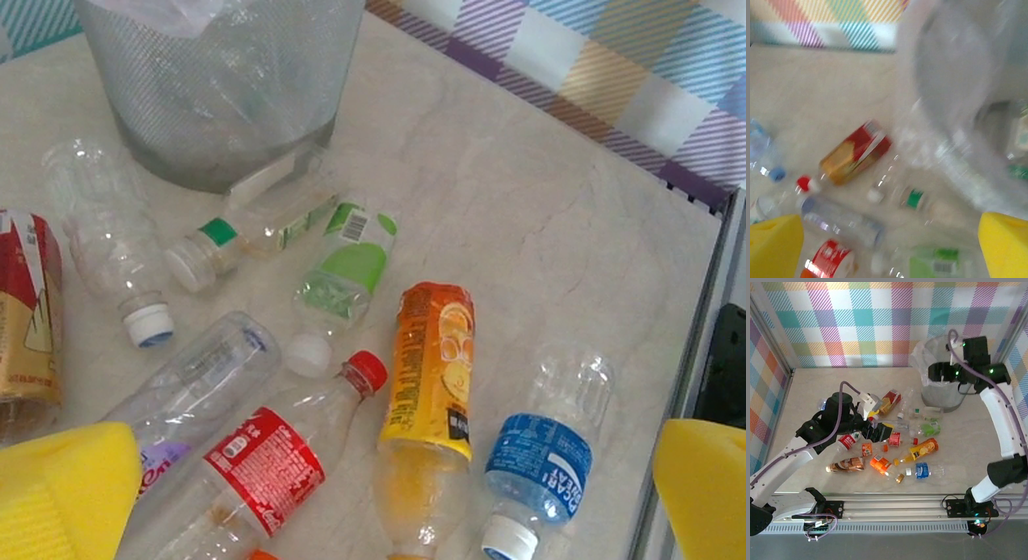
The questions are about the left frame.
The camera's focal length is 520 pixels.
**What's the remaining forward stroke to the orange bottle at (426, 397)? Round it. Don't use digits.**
eight inches

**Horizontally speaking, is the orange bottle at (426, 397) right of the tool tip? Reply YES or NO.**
YES

